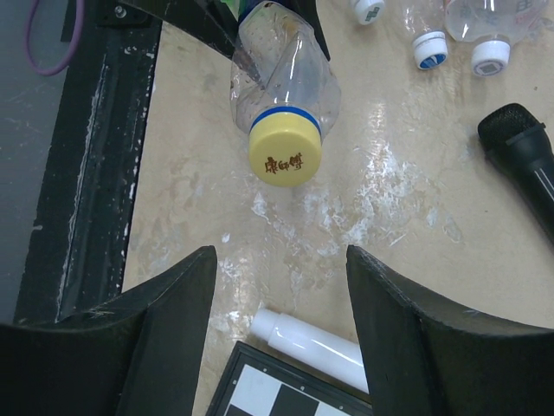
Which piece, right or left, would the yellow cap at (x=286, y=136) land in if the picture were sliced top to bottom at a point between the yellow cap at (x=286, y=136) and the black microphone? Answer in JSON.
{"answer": "left"}
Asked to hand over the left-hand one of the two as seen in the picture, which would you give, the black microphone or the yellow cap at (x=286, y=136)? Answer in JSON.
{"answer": "the yellow cap"}
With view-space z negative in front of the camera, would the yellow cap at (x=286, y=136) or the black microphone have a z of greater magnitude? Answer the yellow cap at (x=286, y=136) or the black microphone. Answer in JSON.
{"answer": "the black microphone"}
